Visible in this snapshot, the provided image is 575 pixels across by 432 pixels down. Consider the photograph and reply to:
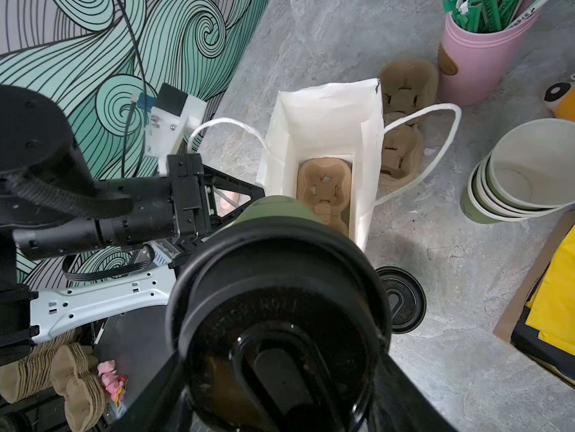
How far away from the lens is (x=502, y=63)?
0.375m

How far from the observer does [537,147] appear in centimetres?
28.4

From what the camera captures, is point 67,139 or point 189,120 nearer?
point 67,139

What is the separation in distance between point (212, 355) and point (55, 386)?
3.056ft

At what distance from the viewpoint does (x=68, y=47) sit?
0.435 metres

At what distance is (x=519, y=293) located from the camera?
15.11 inches

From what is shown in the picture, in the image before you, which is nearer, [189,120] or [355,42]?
[189,120]

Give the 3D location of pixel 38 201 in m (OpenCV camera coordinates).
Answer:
(-0.140, -0.008, 0.132)

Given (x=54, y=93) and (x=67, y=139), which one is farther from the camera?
(x=54, y=93)

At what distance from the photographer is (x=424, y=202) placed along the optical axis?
461 millimetres

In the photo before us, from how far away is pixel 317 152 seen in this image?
461 millimetres

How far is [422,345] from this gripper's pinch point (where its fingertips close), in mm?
434

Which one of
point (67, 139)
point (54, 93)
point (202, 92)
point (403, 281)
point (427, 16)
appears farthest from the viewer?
point (202, 92)

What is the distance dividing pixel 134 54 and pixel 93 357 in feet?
2.549

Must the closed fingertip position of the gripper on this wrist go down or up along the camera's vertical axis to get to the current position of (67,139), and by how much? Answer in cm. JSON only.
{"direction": "up", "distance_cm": 8.9}

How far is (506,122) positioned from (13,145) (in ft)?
2.037

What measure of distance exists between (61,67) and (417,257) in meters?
0.740

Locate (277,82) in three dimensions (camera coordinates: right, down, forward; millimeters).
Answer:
(-25, -327, 633)

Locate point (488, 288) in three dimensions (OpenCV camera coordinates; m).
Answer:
(0.324, 0.109, 0.406)

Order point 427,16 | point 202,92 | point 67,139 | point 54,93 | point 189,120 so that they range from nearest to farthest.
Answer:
point 67,139 < point 189,120 < point 54,93 < point 427,16 < point 202,92

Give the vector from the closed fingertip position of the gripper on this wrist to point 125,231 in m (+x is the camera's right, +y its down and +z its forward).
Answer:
(-0.131, -0.037, 0.103)

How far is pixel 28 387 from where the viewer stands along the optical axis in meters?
0.636

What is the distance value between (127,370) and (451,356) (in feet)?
2.543

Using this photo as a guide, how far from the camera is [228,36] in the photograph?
0.691 m

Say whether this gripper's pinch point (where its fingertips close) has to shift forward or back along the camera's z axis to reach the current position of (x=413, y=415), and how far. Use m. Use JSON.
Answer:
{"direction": "back", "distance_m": 0.038}

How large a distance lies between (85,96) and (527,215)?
2.487 ft

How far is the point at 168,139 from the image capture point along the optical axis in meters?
0.239
